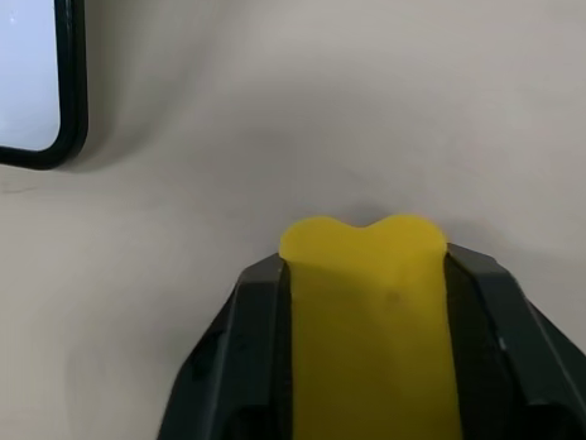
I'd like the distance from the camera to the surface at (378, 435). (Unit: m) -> 0.079 m
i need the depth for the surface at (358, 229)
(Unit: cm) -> 9.2 cm
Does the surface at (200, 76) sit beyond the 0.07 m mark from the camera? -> Yes
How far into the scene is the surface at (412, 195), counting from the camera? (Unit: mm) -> 110 mm
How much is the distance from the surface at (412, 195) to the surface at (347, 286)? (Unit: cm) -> 3.3 cm
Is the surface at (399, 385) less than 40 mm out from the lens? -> No
